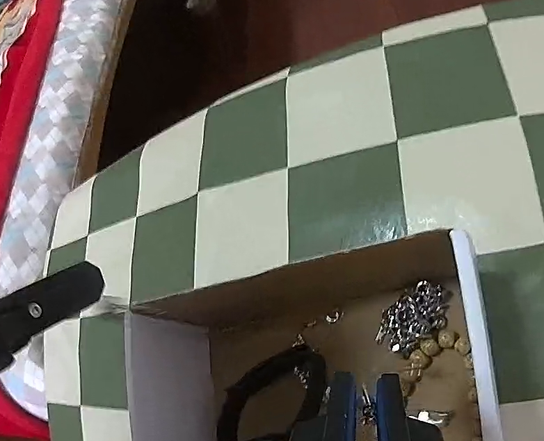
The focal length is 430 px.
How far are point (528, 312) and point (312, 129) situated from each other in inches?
7.06

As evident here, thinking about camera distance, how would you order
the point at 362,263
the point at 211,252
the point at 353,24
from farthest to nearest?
the point at 353,24 → the point at 211,252 → the point at 362,263

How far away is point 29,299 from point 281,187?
0.592ft

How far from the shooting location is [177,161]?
349mm

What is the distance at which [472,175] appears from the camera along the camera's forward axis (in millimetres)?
219

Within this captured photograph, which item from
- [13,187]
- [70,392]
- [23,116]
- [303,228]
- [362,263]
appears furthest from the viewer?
[23,116]

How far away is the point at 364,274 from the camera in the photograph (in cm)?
19.1

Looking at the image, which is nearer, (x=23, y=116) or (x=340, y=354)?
(x=340, y=354)

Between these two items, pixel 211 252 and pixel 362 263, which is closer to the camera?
pixel 362 263

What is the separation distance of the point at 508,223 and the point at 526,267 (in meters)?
0.03

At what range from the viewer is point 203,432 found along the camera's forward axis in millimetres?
239

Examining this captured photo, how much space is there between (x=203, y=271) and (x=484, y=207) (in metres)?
0.19

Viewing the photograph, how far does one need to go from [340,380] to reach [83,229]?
0.36 meters

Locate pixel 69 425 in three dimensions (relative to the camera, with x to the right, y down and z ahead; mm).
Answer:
(-200, 179, 338)

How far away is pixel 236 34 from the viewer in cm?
111.2

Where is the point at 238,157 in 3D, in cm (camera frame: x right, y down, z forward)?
(-2.5, -4.6, 31.2)

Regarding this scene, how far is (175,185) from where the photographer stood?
1.119ft

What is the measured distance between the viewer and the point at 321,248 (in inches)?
9.96

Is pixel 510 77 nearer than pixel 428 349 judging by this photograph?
No

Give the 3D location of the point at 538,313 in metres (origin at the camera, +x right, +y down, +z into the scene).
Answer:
(0.130, 0.044, 0.177)

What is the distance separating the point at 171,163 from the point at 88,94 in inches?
13.24

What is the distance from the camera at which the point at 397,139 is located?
9.85 inches

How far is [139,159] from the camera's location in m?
0.38
